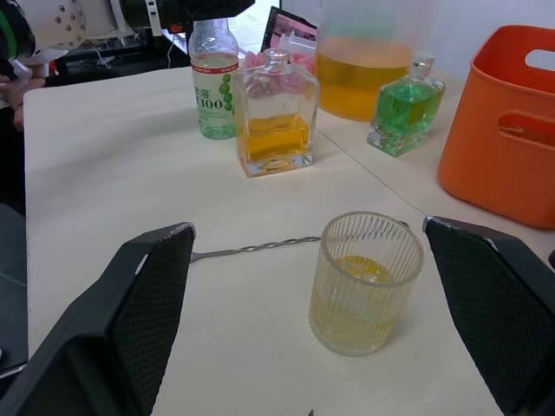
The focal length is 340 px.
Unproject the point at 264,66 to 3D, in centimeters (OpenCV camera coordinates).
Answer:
(-1.4, -15.8, 38.6)

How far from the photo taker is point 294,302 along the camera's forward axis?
301 millimetres

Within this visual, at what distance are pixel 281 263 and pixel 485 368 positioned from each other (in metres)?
0.262

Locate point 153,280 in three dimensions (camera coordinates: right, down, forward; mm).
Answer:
(-26, 16, 71)

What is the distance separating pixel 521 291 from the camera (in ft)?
0.208

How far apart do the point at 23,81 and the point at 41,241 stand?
2.600ft

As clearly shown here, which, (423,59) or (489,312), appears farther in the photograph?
(423,59)

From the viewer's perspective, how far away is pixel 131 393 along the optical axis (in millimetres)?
62

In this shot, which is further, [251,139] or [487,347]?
[251,139]

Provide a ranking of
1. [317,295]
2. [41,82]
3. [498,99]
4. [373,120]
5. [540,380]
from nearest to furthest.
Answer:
[540,380] < [317,295] < [498,99] < [373,120] < [41,82]

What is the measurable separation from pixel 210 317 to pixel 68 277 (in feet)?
0.453

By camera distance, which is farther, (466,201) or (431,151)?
(431,151)

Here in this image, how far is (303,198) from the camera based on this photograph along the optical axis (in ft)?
1.340

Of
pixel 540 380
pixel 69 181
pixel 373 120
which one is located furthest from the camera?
pixel 373 120

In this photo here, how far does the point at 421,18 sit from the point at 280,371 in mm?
500

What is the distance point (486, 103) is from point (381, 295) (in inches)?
10.00

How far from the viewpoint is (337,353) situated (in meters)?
0.268

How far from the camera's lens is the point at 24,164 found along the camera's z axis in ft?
1.396

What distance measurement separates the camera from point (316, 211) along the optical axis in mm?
392

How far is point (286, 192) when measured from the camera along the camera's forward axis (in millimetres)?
416

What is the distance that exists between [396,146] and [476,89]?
0.146 meters

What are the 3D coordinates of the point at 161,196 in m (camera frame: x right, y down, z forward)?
(-0.135, -0.011, 0.396)

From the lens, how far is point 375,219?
0.254 metres
